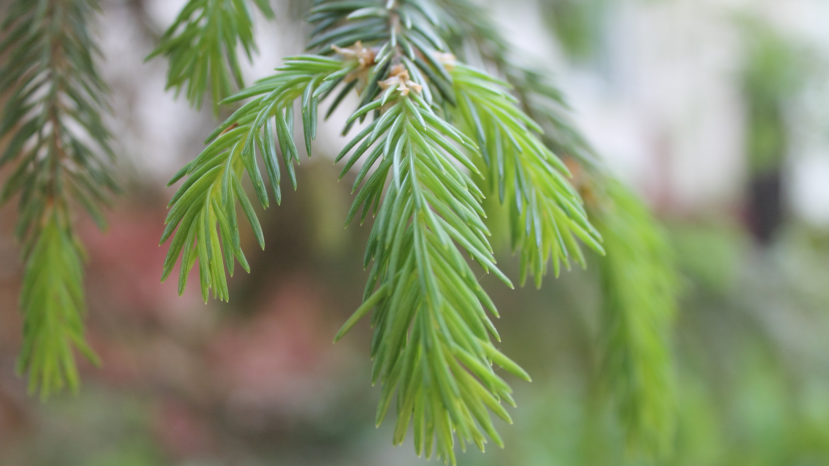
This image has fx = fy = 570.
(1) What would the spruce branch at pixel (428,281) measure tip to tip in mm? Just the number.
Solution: 85
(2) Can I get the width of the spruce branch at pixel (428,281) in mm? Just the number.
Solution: 29
